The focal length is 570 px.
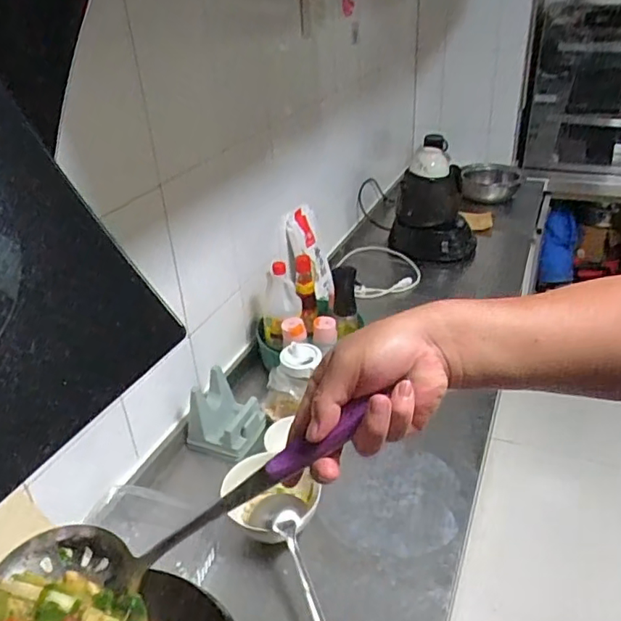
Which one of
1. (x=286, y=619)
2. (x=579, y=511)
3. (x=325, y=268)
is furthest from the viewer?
(x=579, y=511)

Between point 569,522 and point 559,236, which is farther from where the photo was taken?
point 559,236

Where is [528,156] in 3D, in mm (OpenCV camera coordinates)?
(887, -627, 2302)

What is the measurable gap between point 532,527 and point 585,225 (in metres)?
1.214

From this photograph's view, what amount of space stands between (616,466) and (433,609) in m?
1.230

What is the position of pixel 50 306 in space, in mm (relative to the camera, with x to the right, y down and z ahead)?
(-133, -2, 289)

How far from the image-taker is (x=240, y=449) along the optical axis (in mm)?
1039

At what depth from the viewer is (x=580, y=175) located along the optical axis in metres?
1.936

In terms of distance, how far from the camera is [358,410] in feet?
1.293

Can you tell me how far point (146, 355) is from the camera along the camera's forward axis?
317 millimetres

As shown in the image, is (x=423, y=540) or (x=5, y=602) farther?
(x=423, y=540)

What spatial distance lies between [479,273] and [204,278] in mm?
1028

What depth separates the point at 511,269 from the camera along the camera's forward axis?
2011mm

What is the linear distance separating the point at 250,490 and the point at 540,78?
2491 millimetres

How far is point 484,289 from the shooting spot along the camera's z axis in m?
1.970

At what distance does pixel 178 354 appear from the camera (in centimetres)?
106.0

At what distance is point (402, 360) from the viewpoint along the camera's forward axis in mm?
394

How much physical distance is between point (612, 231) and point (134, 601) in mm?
2458

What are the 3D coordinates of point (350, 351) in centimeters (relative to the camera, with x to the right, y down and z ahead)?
(2.8, 2.9, 39.5)

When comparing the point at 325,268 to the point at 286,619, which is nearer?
the point at 286,619

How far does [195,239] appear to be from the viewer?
1.150 metres

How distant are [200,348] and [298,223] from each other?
0.377 metres

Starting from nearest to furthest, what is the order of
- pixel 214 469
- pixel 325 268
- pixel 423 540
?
pixel 423 540
pixel 214 469
pixel 325 268
